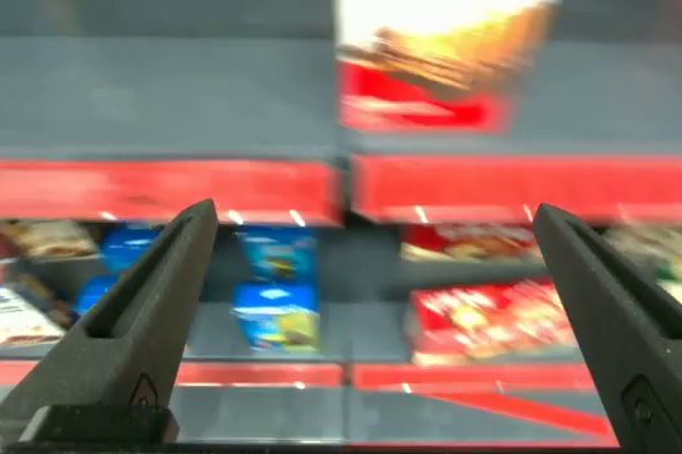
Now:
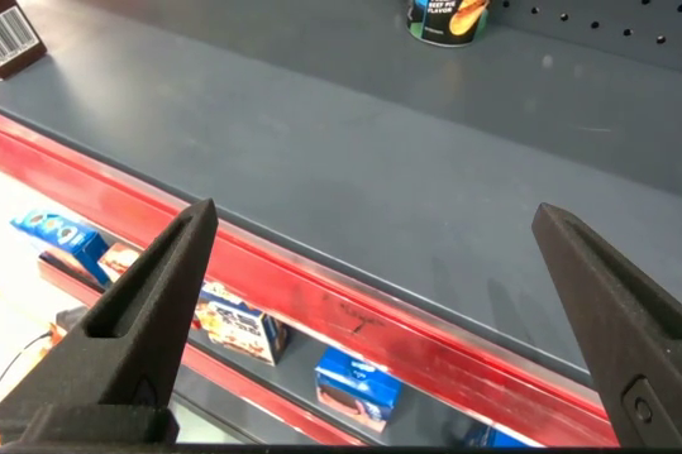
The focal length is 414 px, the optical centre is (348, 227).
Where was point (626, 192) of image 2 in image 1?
[222, 30]
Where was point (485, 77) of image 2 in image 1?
out of view
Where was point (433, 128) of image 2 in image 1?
[74, 30]
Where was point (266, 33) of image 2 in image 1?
out of view
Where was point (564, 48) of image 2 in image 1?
out of view
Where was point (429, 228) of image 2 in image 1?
[66, 88]
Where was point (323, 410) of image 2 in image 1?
hidden
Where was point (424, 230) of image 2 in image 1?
[61, 90]
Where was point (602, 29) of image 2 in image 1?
out of view
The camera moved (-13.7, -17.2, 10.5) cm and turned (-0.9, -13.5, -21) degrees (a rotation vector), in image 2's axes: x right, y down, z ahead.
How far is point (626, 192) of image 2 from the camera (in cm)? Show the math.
In image 1: (222, 30)
Lens distortion: small
With the camera's turn undone = (222, 30) rotated by (0.9, 13.5, 21) degrees = (398, 12)
Shift in x = 398 - 626 = -228 px
Pixels from centre = 398 - 348 = 50 px
Depth = (focal length * move right - pixels from centre * move ahead) / shift = (414 * (-13.7) - 50 * 10.5) / (-228) = (-5671.8 - 525) / (-228) = -6196.8 / (-228) = 27.2 cm
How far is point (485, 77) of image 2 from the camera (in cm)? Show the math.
In image 1: out of view, so can't triangulate
Depth by eye ≈ 33.4 cm
